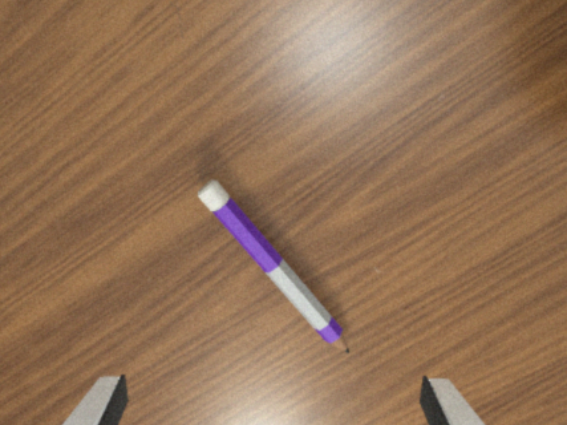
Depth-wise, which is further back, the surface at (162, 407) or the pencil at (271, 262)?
surface at (162, 407)
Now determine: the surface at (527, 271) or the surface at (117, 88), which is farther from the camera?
surface at (527, 271)
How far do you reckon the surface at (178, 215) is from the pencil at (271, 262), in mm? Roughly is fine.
41
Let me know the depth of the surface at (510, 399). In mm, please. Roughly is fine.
216
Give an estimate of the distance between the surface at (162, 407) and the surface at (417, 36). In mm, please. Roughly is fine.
188
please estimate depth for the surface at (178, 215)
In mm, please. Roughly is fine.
180
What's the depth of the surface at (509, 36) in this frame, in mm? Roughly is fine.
163
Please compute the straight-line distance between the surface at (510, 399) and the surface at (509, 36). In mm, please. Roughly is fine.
159
